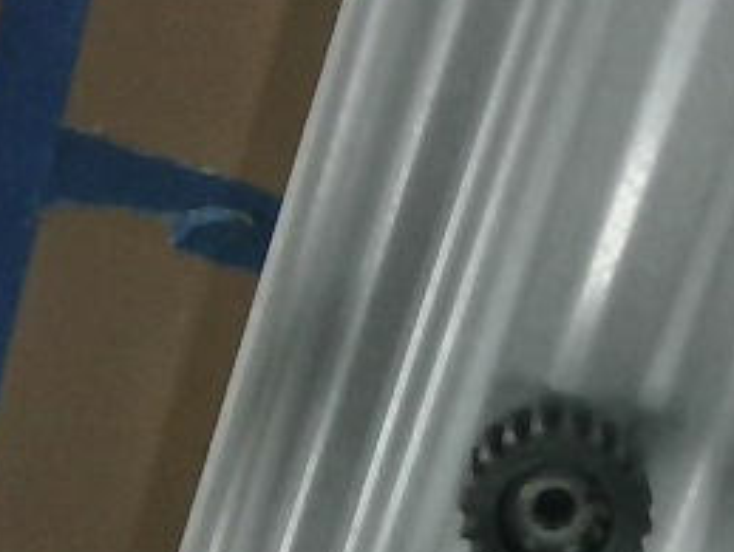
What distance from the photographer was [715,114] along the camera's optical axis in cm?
14.1

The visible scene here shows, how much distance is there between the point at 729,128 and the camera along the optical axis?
0.462 ft

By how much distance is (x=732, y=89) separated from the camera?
14.0 cm

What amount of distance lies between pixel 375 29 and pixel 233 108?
1.9cm

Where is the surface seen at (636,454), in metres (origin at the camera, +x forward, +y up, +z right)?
(0.146, -0.020, 0.030)

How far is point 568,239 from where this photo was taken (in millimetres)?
145

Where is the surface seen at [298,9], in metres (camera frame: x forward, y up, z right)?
(0.149, 0.029, -0.007)

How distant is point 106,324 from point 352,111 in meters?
0.04

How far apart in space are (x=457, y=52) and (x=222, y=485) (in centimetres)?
5.6

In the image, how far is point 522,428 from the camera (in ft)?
0.46

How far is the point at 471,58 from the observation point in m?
0.14

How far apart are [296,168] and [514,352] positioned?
0.104ft

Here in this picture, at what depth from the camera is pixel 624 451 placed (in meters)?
0.14

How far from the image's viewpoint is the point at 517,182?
0.476ft

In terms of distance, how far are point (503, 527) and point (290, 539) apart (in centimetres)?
2.7

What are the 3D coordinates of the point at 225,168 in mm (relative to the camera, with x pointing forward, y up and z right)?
(152, 12, -16)

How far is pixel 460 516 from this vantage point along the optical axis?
150mm
